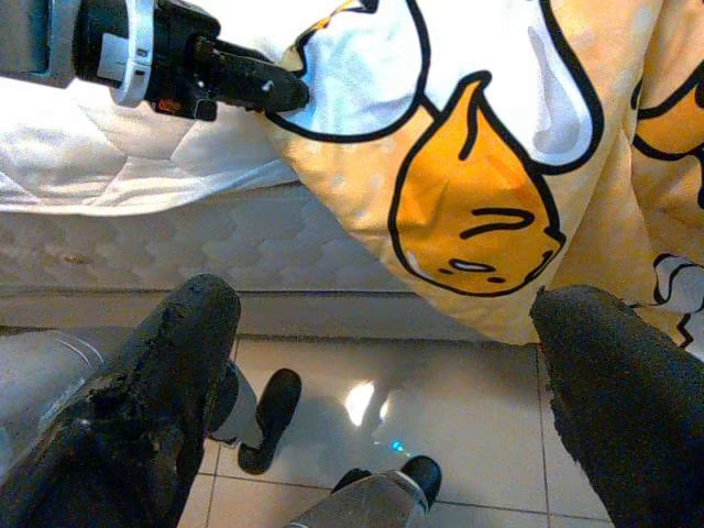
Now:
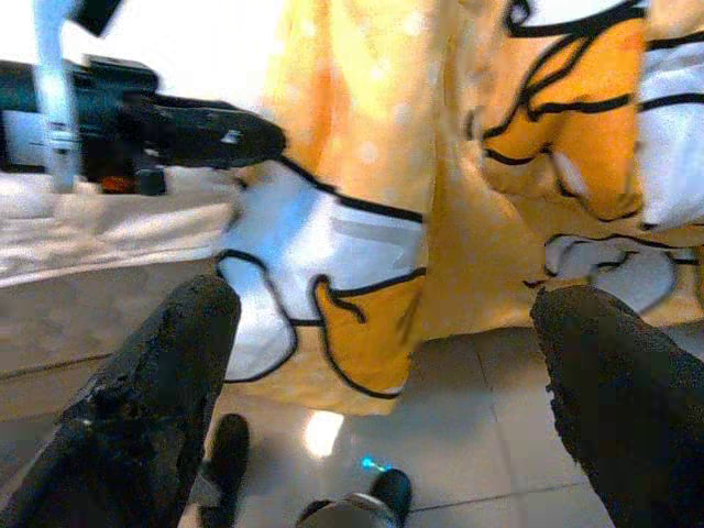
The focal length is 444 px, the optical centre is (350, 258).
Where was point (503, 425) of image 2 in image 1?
[547, 440]
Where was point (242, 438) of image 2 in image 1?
[291, 391]
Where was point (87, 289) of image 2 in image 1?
[183, 229]
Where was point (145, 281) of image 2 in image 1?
[234, 231]
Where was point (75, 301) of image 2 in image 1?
[170, 238]
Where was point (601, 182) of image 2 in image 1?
out of view
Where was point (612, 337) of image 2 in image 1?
on the gripper
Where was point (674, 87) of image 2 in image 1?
out of view
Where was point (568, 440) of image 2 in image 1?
on the gripper
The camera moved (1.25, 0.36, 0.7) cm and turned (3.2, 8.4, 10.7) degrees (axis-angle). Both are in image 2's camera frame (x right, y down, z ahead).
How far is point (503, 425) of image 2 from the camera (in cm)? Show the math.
Match in image 1: (547, 440)
Lens distortion: small
Corrected for the turn = (547, 440) rotated by (-3.2, -8.4, -10.7) degrees = (508, 425)
Shift in x = 508 - 503 = 5 px, too small to triangulate
Estimated depth ≈ 68.9 cm
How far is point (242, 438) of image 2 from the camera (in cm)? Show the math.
Match in image 1: (291, 391)
Lens distortion: small
Corrected for the turn = (291, 391) rotated by (-3.2, -8.4, -10.7) degrees = (251, 438)
Shift in x = 251 - 242 = 9 px, too small to triangulate
Estimated depth ≈ 73.0 cm
